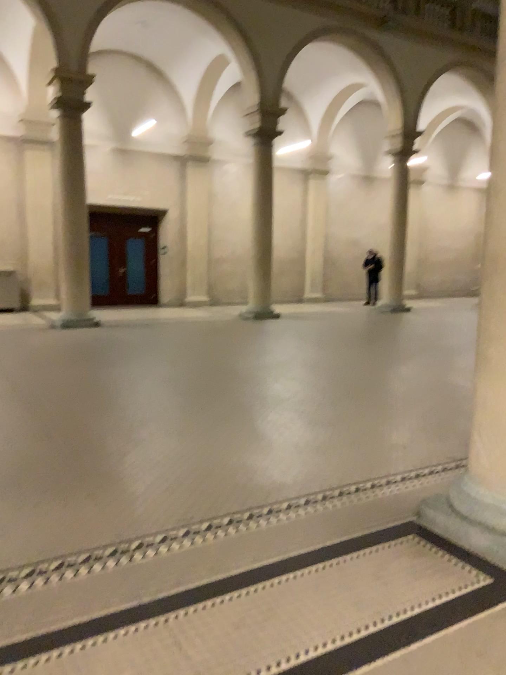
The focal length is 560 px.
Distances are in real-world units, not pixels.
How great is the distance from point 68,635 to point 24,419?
2736mm

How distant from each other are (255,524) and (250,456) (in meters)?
0.98

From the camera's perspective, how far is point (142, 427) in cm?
441

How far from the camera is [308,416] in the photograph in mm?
4750

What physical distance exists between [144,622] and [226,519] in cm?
89

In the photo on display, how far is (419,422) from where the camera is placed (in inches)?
181

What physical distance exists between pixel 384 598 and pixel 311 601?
0.31 metres

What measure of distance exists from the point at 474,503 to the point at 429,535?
27 centimetres

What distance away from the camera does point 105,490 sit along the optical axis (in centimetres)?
328

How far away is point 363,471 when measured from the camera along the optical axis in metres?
3.63

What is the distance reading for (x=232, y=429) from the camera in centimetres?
441

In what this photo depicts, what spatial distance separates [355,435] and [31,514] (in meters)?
2.38

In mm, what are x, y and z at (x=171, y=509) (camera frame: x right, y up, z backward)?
(-441, -977, -3070)

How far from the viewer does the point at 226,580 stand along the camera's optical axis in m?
2.40

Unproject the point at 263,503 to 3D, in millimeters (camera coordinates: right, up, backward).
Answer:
(65, -974, -3154)

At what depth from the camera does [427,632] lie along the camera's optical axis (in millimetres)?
2088

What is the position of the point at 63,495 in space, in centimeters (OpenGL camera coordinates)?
(-107, -94, -320)

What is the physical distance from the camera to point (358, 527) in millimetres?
2898
